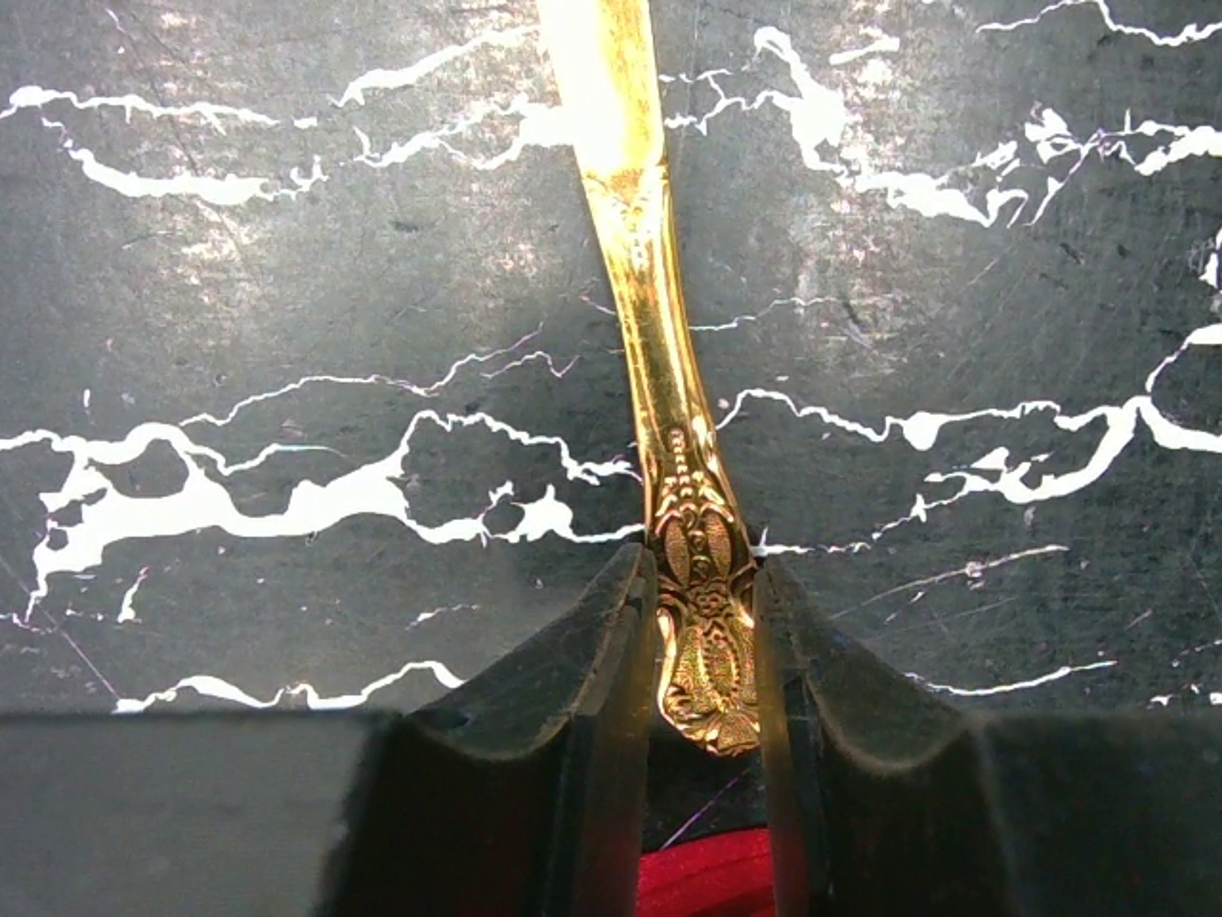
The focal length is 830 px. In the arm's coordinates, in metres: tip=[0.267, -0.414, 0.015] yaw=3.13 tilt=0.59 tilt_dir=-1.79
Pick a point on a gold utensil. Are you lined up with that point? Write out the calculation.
Gold utensil: pixel (682, 511)
Going straight down, the gripper lands at: (703, 564)
Error right in the image ≈ -0.003 m
Error up in the image ≈ 0.010 m
Image right, in the arm's axes = (cos(yaw), sin(yaw)) = (cos(3.13), sin(3.13)) = (-1.000, 0.012)
Image up, in the arm's axes = (-sin(yaw), cos(yaw)) = (-0.012, -1.000)
Move = error right × image right + error up × image up = -0.003 × (-1.000, 0.012) + 0.010 × (-0.012, -1.000) = (0.003, -0.010) m
Target = tip + move = (0.267, -0.414) + (0.003, -0.010) = (0.270, -0.424) m
Length of the move = √(0.003² + (-0.010)²) = 0.010 m
Lined up (within 0.02 m)? 0.010 < 0.02, so yes
